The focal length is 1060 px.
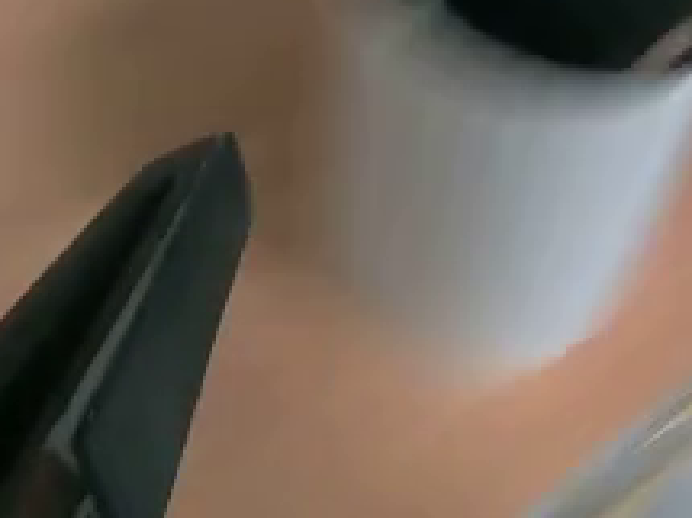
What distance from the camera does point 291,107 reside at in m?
0.576

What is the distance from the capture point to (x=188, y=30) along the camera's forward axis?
23.69 inches

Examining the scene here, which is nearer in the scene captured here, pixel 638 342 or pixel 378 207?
pixel 378 207

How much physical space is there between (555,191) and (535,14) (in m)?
0.063

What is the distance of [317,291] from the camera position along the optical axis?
0.514m

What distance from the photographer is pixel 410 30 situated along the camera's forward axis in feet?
1.109

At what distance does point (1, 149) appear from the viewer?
54.8 cm

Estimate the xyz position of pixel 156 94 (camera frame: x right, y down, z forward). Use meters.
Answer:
(-0.096, -0.087, 0.573)

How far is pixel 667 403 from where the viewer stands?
1.622ft

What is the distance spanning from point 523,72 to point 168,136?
0.865 ft

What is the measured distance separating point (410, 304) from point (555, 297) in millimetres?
61

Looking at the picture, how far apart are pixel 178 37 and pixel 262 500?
270mm

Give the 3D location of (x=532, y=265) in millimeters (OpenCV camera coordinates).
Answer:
(73, 2, 401)

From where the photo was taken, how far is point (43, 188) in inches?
21.14

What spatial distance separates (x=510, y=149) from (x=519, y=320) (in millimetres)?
118

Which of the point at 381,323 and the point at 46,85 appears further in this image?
the point at 46,85

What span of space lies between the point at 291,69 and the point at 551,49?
26.8cm

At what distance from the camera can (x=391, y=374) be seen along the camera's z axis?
19.39 inches

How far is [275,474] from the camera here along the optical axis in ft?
1.522

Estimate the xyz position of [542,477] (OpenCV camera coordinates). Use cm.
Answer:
(9.0, 9.9, 47.2)
